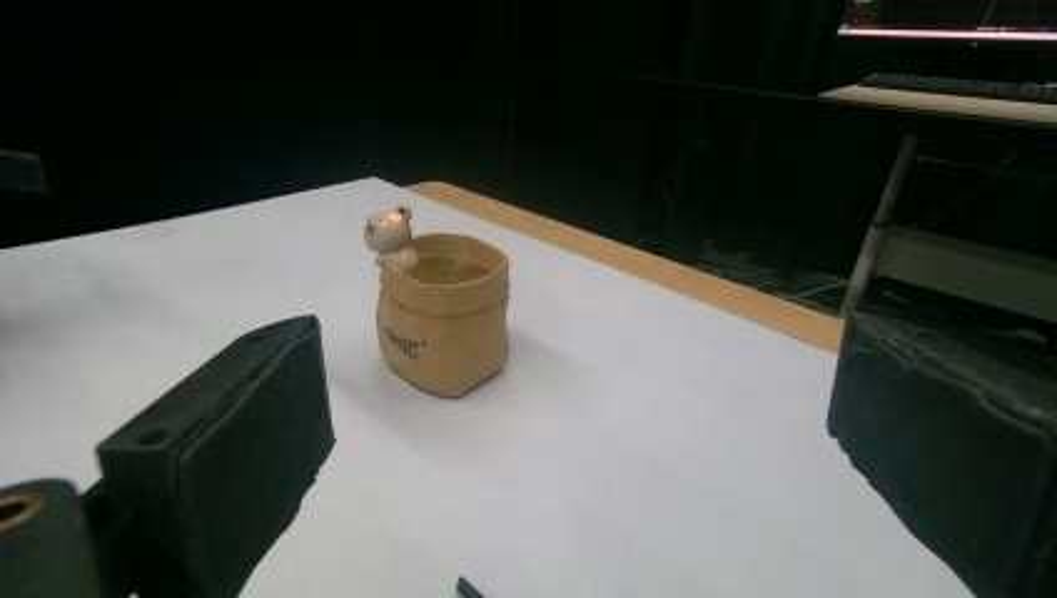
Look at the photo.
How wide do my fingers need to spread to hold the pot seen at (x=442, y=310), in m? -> Best guess: 0.077 metres.
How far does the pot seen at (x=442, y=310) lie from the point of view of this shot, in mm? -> Maybe 295 millimetres.
